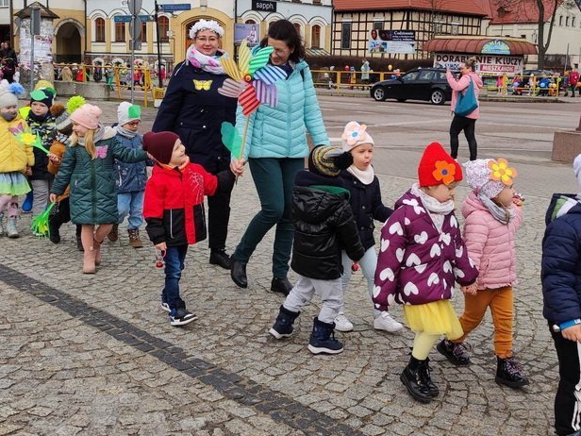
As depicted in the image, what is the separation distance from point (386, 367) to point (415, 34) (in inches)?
2040

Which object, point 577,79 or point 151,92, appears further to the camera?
point 577,79

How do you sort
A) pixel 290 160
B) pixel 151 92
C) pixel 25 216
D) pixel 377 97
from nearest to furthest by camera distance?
pixel 290 160 → pixel 25 216 → pixel 151 92 → pixel 377 97

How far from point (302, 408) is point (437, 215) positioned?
4.13 feet

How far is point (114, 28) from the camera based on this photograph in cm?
4843

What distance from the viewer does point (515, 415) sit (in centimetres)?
409

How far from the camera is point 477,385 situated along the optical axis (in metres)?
4.46

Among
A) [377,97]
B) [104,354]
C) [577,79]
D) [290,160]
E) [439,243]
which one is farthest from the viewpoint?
[577,79]

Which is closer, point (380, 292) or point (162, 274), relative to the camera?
point (380, 292)

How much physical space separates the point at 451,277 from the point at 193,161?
9.07ft

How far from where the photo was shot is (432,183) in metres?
4.03

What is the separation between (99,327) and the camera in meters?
5.29

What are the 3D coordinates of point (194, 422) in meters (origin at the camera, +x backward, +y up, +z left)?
(-3.96, -1.04, 0.49)

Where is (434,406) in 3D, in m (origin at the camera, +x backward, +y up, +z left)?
(-4.17, -1.01, -0.78)

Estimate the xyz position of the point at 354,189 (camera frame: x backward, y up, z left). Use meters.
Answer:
(-4.80, 0.19, -0.40)

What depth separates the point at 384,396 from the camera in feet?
14.0

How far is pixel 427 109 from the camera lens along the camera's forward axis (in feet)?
97.5

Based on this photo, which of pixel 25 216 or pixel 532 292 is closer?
pixel 532 292

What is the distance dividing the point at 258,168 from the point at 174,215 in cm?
93

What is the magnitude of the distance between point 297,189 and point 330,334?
0.98 meters

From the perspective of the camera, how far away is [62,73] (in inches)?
1265

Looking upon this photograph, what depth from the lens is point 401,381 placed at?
445cm

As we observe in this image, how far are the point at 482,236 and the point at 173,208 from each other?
2.07 metres
